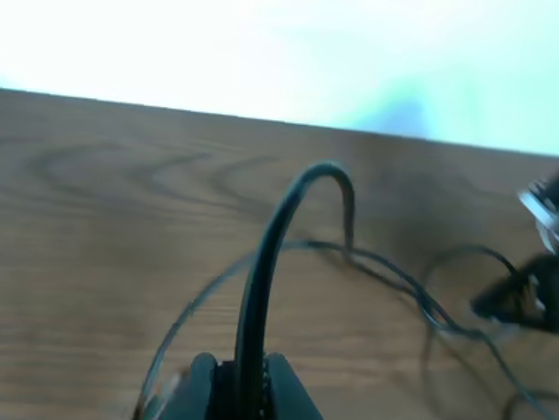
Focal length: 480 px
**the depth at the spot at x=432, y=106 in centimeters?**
71.3 centimeters

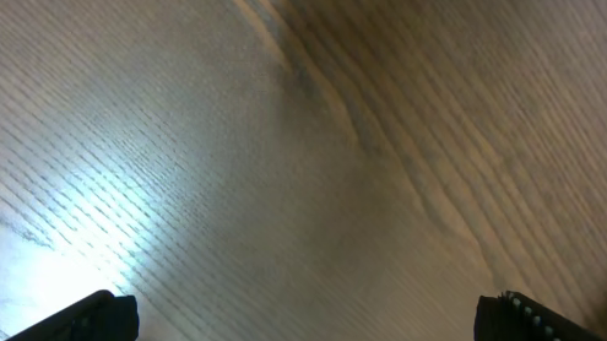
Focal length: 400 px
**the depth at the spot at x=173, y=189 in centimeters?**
25.6 centimeters

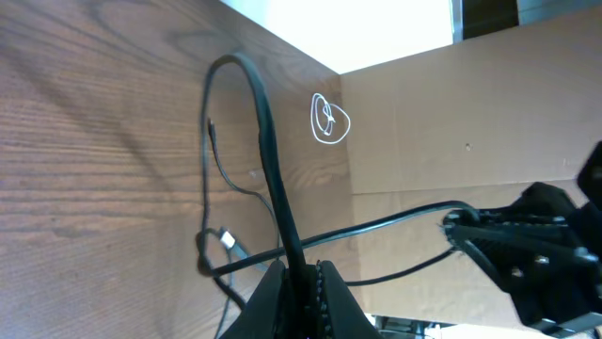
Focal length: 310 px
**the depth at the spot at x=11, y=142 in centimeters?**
26.6 centimeters

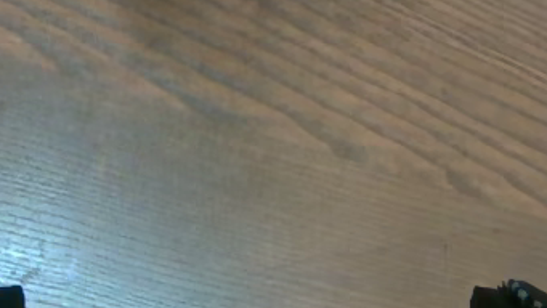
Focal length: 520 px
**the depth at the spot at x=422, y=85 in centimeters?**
32.5 centimeters

